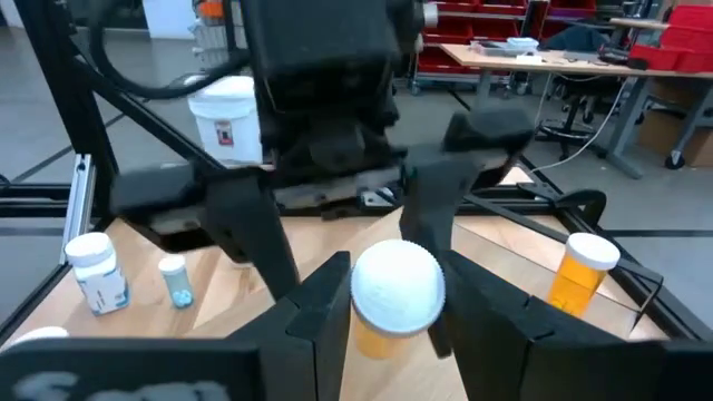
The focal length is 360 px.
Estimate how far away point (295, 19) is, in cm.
11.3
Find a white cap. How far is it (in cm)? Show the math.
Pixel: (397, 273)
Opposite edges: (398, 240), (398, 335)
Size in the image = 335 - 240 = 95 px
Physical size ≈ 2.6 cm
Depth = focal length · physical size / size in the image = 360 · 2.6 / 95 = 9.9 cm
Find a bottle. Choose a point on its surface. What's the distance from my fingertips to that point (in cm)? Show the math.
Where the fingertips would meet: at (392, 263), depth ≈ 10.9 cm
Bottle: at (90, 252), depth ≈ 36.8 cm
Forward = object depth - fingertip depth = 36.8 - 10.9 = 25.9 cm
Right of the fingertips ≈ -28.7 cm
Down from the fingertips ≈ 3.3 cm
Total distance = √(forward² + right² + down²) = √(25.9² + (-28.7)² + 3.3²) = 38.8 cm
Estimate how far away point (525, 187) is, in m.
0.649
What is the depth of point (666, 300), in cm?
42.8
